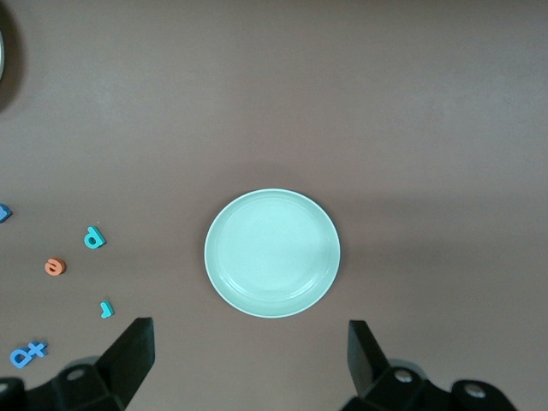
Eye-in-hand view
> Is the green plate at (272,250)'s width under 0.4 m?
(A) No
(B) Yes
B
